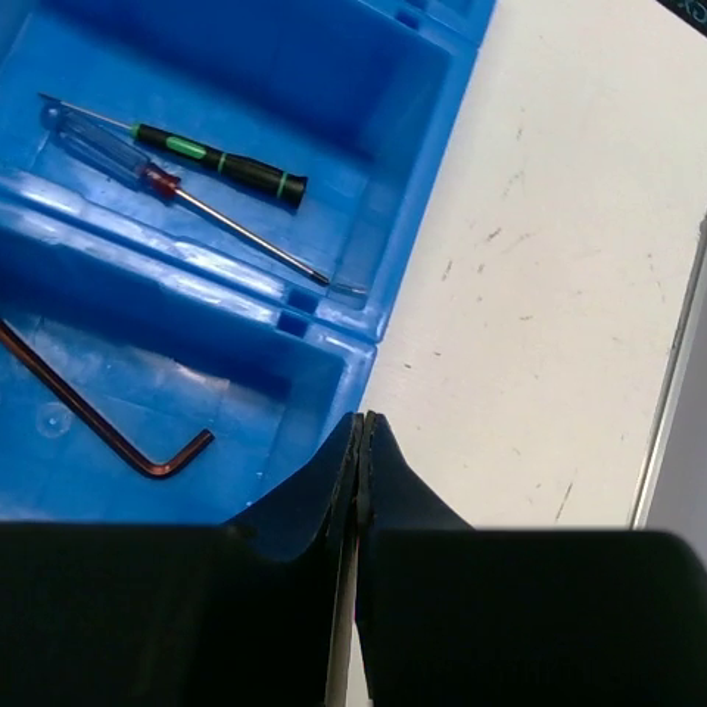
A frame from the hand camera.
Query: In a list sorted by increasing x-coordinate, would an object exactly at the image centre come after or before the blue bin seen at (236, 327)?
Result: after
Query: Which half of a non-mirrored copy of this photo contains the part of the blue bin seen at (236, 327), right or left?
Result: left
